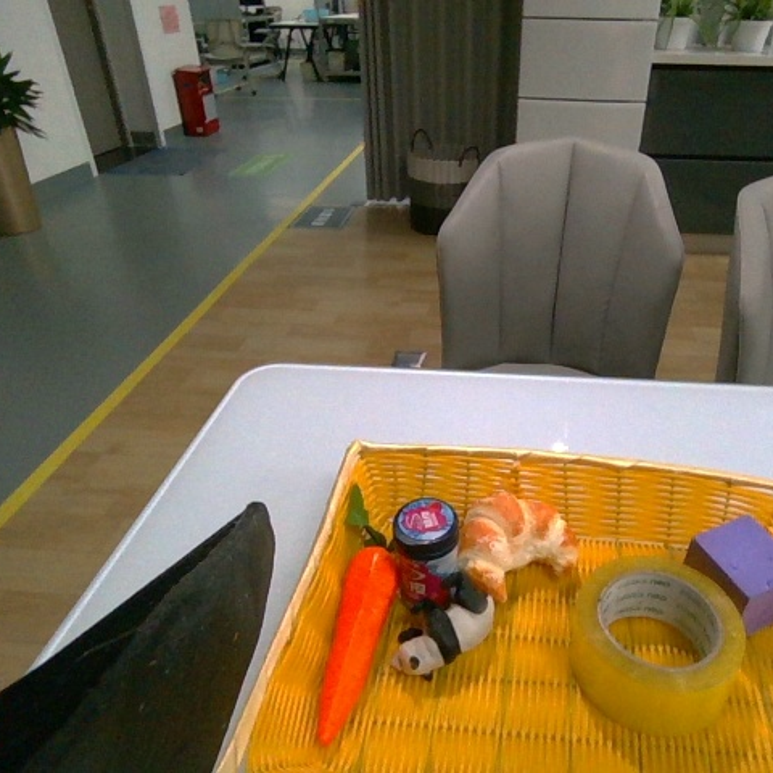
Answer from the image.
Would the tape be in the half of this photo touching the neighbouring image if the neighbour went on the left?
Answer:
No
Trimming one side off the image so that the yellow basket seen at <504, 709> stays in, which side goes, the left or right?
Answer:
Left
